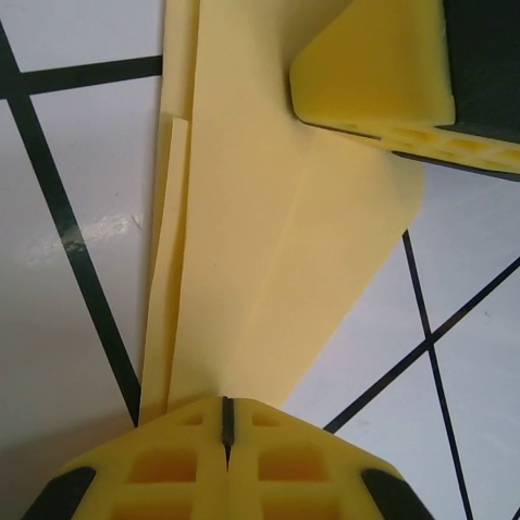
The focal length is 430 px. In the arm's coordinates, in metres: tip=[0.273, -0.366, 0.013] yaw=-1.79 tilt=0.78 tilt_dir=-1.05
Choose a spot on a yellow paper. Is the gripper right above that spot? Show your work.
Yellow paper: pixel (300, 211)
Where the gripper would land: (216, 415)
Gap right in the picture ≈ 0.025 m
Gap up in the picture ≈ 0.048 m
Picture right, in the arm's axes = (cos(yaw), sin(yaw)) = (cos(-1.79), sin(-1.79)) = (-0.217, -0.976)
Picture up, in the arm's axes = (-sin(yaw), cos(yaw)) = (0.976, -0.217)
Move = gap right × picture right + gap up × picture up = 0.025 × (-0.217, -0.976) + 0.048 × (0.976, -0.217) = (0.041, -0.035) m
Goal = tip + move = (0.273, -0.366) + (0.041, -0.035) = (0.314, -0.401) m
Length of the move = √(0.041² + (-0.035)²) = 0.054 m
Lined up (within 0.02 m)? 0.054 ≥ 0.02, so no
